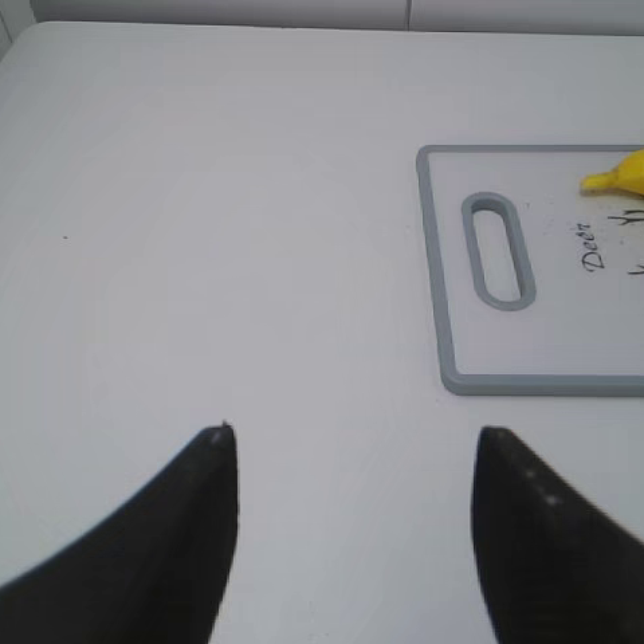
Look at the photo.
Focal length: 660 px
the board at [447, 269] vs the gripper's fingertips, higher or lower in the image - Higher.
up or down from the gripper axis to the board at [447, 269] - Down.
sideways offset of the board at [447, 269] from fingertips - 2.6 inches to the right.
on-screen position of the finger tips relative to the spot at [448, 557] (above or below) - Above.
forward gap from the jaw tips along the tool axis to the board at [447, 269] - 12.8 inches.
